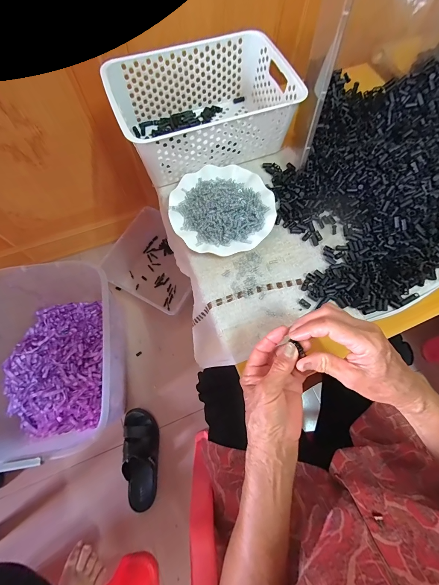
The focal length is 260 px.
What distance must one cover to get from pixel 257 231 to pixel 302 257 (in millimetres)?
91

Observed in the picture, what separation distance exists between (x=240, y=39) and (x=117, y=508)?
3.846 feet

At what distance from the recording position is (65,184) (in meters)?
0.706

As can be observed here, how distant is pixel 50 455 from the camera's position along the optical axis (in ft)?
1.818

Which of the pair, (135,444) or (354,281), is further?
(135,444)

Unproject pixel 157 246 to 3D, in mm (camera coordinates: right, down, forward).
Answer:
(-235, -174, 980)

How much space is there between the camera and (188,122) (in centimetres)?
53.7

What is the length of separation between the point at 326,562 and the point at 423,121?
664 millimetres

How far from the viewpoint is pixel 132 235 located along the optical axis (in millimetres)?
949

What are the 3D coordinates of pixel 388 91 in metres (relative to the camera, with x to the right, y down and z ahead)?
(0.318, -0.378, 0.487)

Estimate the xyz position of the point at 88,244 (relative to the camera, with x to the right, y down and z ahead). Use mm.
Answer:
(-477, -175, 944)

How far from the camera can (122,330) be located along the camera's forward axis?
34.18 inches

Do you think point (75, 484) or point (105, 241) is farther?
point (105, 241)

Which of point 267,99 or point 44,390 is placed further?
point 44,390

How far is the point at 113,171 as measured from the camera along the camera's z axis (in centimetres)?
72.6

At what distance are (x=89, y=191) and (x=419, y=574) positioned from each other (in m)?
0.931

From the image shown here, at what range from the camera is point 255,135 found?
46.0 cm

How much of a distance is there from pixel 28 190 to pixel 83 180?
0.134m

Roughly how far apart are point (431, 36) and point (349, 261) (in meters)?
0.596

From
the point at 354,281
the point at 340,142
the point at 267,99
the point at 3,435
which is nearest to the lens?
the point at 354,281

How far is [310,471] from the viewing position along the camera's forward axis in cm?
37.2

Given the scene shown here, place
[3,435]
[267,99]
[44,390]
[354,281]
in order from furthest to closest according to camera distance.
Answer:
[3,435]
[44,390]
[267,99]
[354,281]

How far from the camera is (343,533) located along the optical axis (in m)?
0.259
